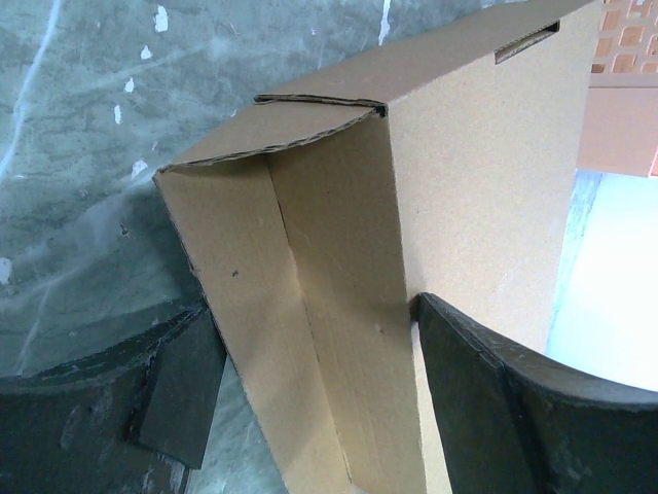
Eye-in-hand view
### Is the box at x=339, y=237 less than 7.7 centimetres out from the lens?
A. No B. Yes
A

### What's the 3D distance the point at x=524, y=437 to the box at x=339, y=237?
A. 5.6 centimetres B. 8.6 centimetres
B

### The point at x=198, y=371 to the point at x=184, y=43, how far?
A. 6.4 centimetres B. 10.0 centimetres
B

